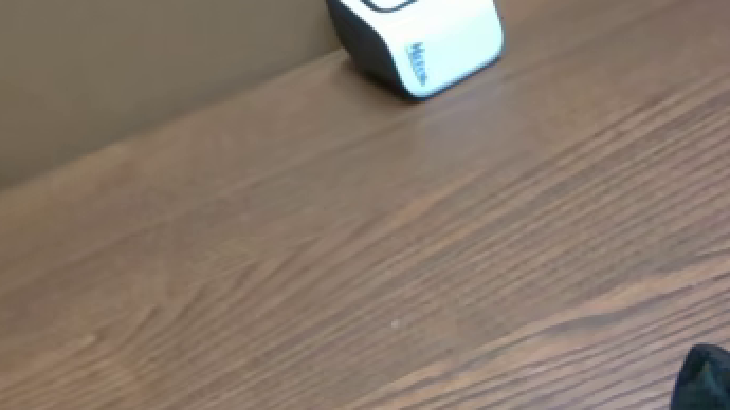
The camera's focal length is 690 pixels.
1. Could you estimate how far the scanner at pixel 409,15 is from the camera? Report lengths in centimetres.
Approximately 48.7 cm.
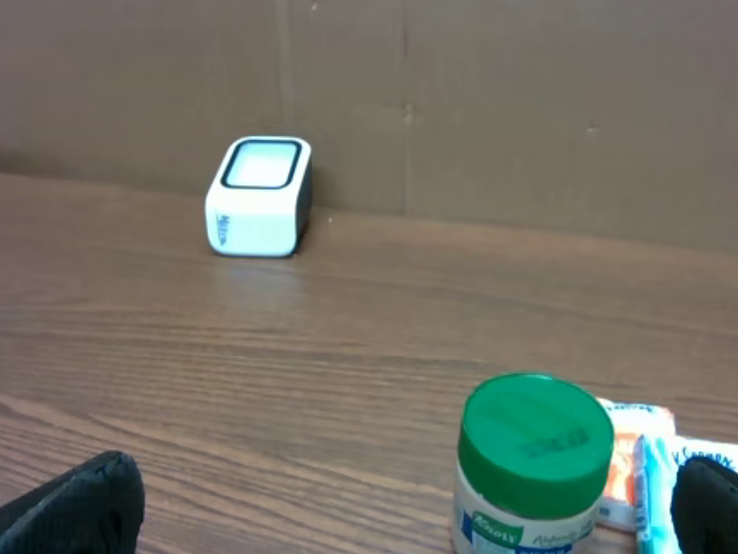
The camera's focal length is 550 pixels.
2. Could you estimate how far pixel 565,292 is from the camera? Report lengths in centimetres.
Approximately 48.5 cm.
